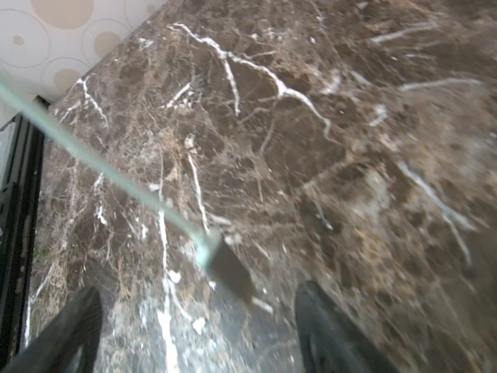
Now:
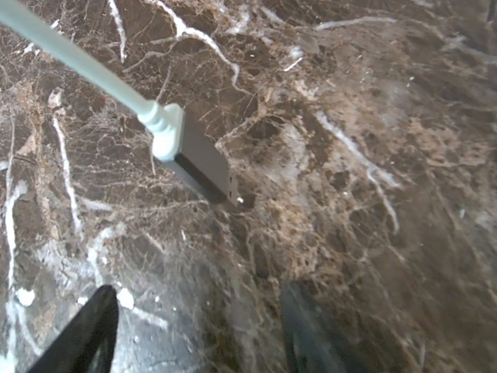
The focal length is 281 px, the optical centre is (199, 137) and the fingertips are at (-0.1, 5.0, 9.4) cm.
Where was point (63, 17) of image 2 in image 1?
[192, 81]
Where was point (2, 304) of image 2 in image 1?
[160, 279]
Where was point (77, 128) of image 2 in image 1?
[205, 164]
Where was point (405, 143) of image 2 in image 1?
[482, 193]
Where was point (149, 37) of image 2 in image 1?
[257, 96]
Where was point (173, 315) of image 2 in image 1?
[276, 304]
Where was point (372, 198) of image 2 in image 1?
[446, 236]
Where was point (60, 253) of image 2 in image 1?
[196, 250]
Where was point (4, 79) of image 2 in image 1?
[154, 126]
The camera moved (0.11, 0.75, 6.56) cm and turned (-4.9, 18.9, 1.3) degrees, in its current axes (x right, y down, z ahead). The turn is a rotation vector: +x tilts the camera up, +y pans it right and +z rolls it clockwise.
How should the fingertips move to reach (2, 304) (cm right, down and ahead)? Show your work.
Match in image 1: (160, 279)
Lens distortion: small
Corrected for the turn = (160, 279) rotated by (4.9, -18.9, -1.3) degrees = (64, 265)
Parallax in x = 64 − 2 = 62 px
Pixels from centre = 64 − 199 = -135 px
Depth = (focal length × move right − pixels from centre × move ahead) / parallax = (281 × 0.11 − (-135) × 6.56) / 62 = (30.91 − (-885.6)) / 62 = 916.51 / 62 = 14.8 cm
Right of the camera ≈ -10.4 cm
Down from the camera ≈ 8.3 cm
Offset = (right, down, depth) − fingertips = (-10.4, 8.3, 14.8) − (-0.1, 5.0, 9.4) = (-10.3, 3.3, 5.4) cm
Would the fingertips close on that exact spot? no
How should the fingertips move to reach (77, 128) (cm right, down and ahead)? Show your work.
Match in image 1: (205, 164)
Lens distortion: small
Corrected for the turn = (205, 164) rotated by (4.9, -18.9, -1.3) degrees = (110, 141)
Parallax in x = 110 − 77 = 33 px
Pixels from centre = 110 − 199 = -89 px
Depth = (focal length × move right − pixels from centre × move ahead) / parallax = (281 × 0.11 − (-89) × 6.56) / 33 = (30.91 − (-583.84)) / 33 = 614.75 / 33 = 18.6 cm
Right of the camera = (x − centre x) × depth / focal length = (77 − 199) × 18.6 / 281 = -8.1 cm
Down from the camera = (y − centre y) × depth / focal length = (128 − 137) × 18.6 / 281 = -0.6 cm
Offset = (right, down, depth) − fingertips = (-8.1, -0.6, 18.6) − (-0.1, 5.0, 9.4) = (-8.0, -5.6, 9.2) cm
Would the fingertips close on that exact spot? no
